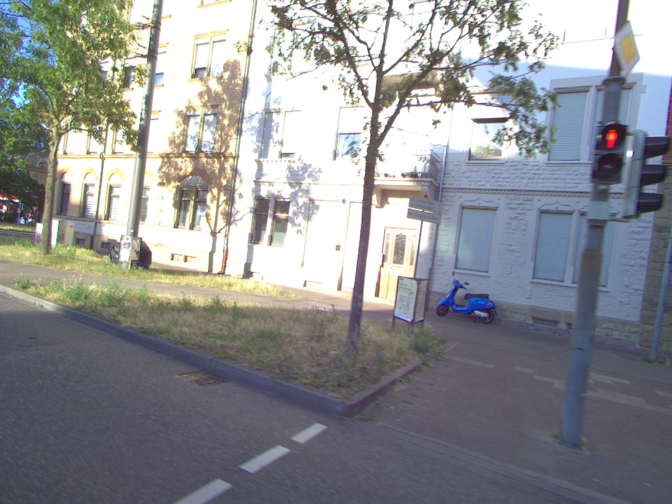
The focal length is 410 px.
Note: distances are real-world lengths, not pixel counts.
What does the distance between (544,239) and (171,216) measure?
16166 mm

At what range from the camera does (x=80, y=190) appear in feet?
78.4

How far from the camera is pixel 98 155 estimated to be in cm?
2315

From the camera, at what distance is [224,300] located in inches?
389

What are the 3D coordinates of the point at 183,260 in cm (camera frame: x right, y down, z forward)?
(-715, 39, 1935)

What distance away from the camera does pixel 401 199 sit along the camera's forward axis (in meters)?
14.8

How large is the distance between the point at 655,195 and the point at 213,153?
17.6 metres

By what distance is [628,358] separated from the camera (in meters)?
9.76

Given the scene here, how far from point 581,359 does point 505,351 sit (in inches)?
187

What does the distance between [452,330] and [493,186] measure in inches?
208

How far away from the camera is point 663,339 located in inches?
434

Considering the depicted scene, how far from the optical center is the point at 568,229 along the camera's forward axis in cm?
1249

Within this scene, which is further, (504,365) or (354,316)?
(504,365)

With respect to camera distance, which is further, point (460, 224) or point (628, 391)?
point (460, 224)

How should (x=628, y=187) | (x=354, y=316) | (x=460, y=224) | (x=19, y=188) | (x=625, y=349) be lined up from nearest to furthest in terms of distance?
(x=628, y=187) < (x=354, y=316) < (x=625, y=349) < (x=460, y=224) < (x=19, y=188)

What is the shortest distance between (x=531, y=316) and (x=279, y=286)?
890cm

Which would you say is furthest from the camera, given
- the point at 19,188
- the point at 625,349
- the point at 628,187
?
the point at 19,188

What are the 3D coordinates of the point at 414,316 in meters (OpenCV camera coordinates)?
(1.60, 1.27, 8.50)

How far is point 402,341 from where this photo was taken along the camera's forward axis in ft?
23.8

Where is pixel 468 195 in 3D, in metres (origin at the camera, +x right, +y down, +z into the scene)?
(4.37, -1.77, 13.73)

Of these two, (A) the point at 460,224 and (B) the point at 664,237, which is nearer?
(B) the point at 664,237

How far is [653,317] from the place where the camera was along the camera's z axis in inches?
437

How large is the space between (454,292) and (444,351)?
17.5 feet
